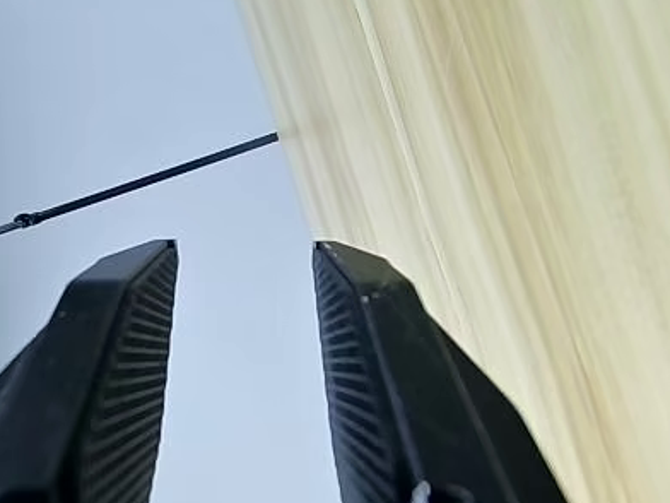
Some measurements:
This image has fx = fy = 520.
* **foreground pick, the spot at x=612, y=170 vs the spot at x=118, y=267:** The spot at x=118, y=267
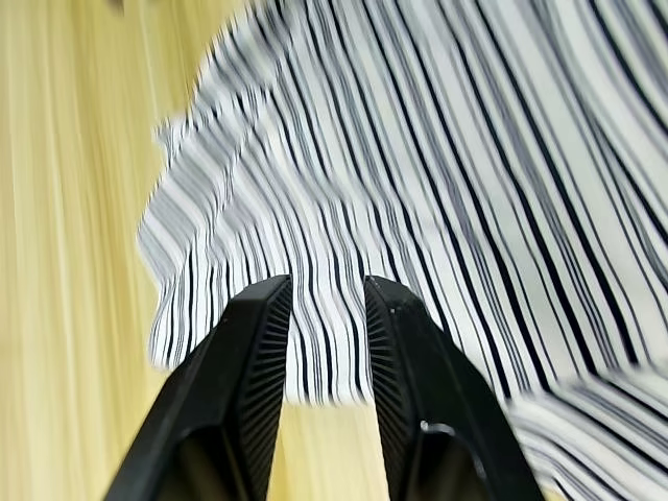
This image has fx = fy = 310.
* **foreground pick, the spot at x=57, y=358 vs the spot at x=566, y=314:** The spot at x=566, y=314
